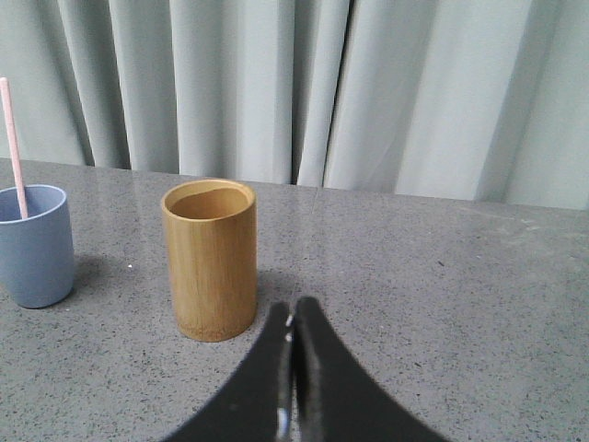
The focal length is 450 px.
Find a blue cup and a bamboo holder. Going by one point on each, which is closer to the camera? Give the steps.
Blue cup: at (36, 245), depth ≈ 40.8 cm
Bamboo holder: at (210, 261), depth ≈ 37.0 cm
Depths: 37.0 < 40.8
Answer: bamboo holder
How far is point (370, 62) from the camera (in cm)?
63.1
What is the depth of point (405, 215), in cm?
65.2
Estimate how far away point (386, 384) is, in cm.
38.0
